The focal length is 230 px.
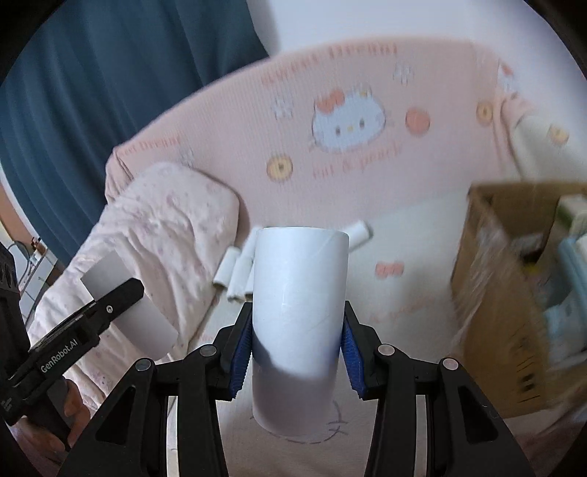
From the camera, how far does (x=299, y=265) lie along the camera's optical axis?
9.6cm

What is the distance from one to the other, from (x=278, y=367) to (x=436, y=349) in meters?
0.254

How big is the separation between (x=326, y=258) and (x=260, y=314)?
40 millimetres

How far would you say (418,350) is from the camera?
0.245m

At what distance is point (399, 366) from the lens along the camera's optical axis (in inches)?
2.62

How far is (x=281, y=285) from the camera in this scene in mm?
97

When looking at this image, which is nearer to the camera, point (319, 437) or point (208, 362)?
point (208, 362)

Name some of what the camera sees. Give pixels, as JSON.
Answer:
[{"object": "dark blue-green curtain", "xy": [110, 73]}]

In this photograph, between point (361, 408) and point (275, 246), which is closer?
point (275, 246)

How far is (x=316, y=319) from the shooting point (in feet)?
0.307

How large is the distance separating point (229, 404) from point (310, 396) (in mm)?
295

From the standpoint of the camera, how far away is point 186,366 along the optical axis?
6.7cm

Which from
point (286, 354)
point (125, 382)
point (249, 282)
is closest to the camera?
point (125, 382)

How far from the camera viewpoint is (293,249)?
0.097 meters

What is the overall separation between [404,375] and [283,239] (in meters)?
0.074

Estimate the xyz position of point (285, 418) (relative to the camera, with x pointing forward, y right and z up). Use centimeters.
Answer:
(9.2, -0.4, -8.9)

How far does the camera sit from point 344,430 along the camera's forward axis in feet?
0.709

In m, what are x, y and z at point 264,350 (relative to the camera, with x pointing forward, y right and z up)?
(0.096, -0.013, -0.048)
